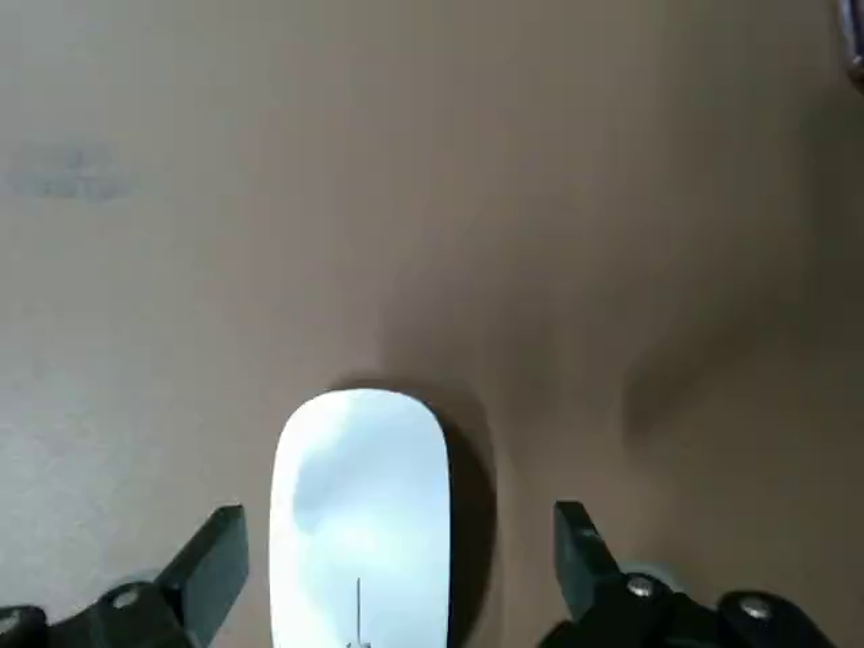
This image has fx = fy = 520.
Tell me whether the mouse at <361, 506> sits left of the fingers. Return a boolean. true
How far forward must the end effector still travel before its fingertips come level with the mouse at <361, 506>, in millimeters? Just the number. 8
